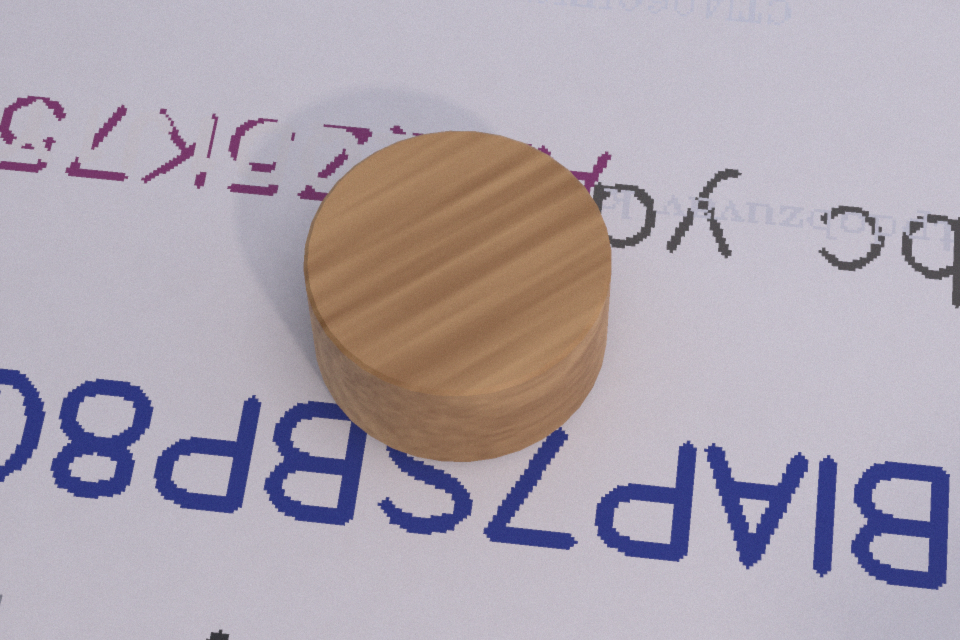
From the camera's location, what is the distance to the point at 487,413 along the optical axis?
0.43m

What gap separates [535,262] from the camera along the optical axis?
43.2 cm

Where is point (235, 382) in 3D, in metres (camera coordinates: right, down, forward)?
(-0.046, 0.012, 0.452)

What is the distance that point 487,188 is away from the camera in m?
0.44

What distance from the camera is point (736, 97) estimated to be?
1.582ft

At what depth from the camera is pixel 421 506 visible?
43.9cm

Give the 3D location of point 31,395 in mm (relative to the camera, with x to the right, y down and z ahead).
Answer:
(-84, 14, 452)

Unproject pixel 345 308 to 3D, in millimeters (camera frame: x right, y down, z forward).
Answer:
(-24, -2, 428)

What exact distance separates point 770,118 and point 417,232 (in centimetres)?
8.5

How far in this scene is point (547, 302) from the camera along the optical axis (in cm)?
42.8

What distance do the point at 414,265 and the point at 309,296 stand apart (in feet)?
0.06

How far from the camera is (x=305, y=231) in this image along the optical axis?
1.536 ft

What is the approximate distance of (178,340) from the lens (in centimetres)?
45.7

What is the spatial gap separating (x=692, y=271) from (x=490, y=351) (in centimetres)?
5.7

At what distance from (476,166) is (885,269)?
8.3 centimetres

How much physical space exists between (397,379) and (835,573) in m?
0.09

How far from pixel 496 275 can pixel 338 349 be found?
1.23 inches

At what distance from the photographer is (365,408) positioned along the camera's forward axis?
1.432 feet
